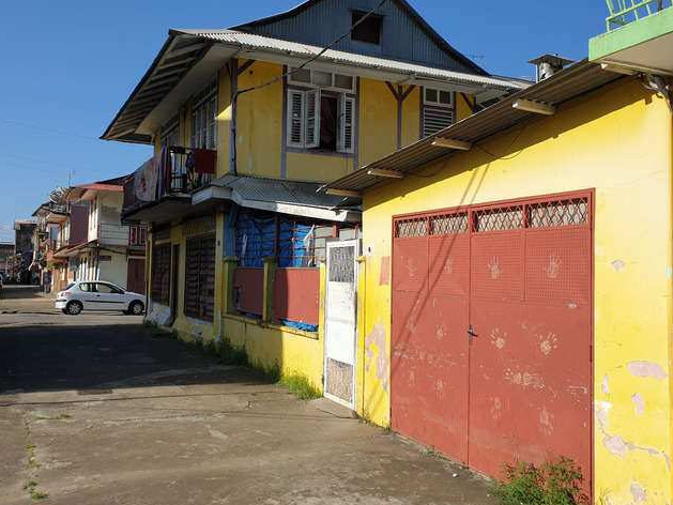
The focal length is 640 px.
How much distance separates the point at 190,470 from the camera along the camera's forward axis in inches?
240

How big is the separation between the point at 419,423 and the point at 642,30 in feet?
14.9

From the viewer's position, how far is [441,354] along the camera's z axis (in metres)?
6.60

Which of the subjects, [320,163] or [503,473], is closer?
[503,473]

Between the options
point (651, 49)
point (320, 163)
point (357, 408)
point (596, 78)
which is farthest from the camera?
point (320, 163)

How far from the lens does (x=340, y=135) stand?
15073 millimetres

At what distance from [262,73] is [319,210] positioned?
5.81 m

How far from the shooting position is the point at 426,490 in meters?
5.64

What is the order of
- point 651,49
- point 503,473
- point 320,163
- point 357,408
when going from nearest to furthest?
1. point 651,49
2. point 503,473
3. point 357,408
4. point 320,163

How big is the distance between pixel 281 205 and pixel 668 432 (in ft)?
24.5

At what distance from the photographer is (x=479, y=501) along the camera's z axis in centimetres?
537

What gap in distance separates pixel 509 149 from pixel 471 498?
9.96 feet

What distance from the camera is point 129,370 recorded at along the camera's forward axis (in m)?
12.0

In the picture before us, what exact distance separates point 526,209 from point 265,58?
9.58 meters

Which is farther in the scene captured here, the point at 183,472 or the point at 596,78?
the point at 183,472

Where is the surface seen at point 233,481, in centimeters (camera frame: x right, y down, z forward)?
(-93, 207, 579)

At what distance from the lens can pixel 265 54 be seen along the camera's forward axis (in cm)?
1351

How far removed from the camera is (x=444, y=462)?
252 inches

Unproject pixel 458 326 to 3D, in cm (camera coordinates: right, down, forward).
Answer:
(119, 73, 636)

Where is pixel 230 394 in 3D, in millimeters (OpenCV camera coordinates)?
(-1635, 2180, 9828)

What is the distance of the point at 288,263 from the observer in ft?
37.4

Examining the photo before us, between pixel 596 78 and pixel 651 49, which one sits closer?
pixel 651 49

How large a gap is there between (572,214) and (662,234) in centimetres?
88
